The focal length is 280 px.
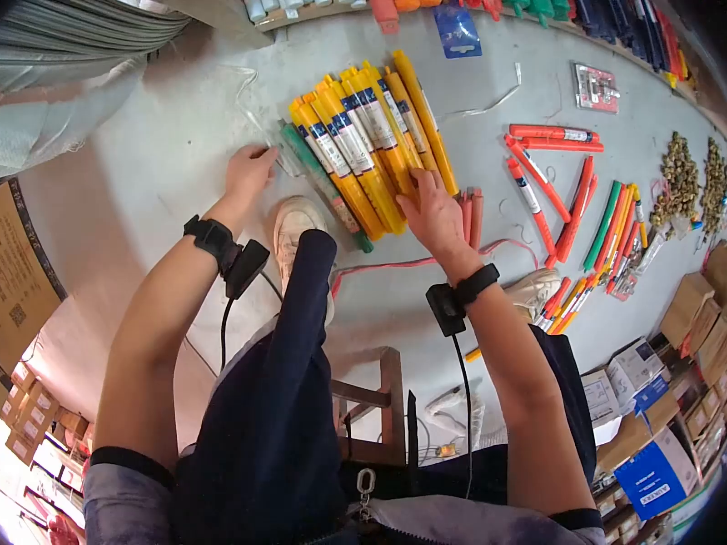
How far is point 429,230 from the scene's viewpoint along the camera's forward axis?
33.3 cm

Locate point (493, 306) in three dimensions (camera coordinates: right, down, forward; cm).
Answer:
(14.5, 3.7, 28.7)

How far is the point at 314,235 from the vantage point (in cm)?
31.8

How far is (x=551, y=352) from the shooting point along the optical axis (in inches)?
16.29

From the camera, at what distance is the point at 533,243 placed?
0.506 metres

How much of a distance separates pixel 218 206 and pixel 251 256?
69 millimetres

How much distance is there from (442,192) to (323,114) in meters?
0.186

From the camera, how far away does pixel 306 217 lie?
0.410 meters

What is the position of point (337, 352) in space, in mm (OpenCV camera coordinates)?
(-59, 187, 635)

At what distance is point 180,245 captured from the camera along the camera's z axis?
0.773 ft

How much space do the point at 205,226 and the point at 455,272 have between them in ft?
0.931

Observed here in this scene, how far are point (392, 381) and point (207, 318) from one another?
413 millimetres

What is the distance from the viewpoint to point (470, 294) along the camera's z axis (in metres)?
0.313

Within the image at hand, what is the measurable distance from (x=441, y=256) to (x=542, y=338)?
12.23 inches

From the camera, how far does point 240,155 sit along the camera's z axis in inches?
12.56

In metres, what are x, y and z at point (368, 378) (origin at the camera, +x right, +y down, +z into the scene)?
(0.014, 0.252, 0.633)

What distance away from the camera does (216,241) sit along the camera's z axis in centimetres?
25.7

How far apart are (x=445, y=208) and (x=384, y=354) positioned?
394 mm
